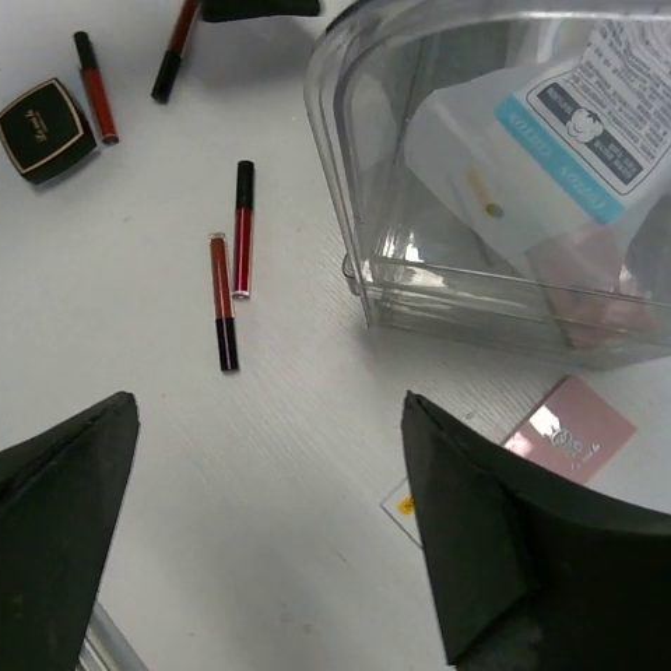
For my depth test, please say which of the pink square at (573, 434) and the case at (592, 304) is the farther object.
The pink square.
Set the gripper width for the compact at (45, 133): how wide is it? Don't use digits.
Three inches.
